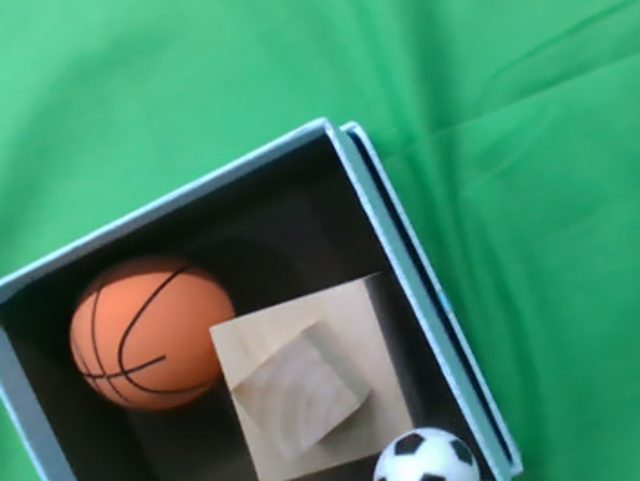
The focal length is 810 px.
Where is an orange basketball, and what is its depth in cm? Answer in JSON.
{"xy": [152, 306], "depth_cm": 29.2}
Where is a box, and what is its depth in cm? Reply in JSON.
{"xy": [290, 219], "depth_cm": 34.5}
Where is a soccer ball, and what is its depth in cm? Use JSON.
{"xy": [425, 474], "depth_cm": 25.4}
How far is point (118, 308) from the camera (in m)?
0.291
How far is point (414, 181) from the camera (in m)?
0.341
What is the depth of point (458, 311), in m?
0.340
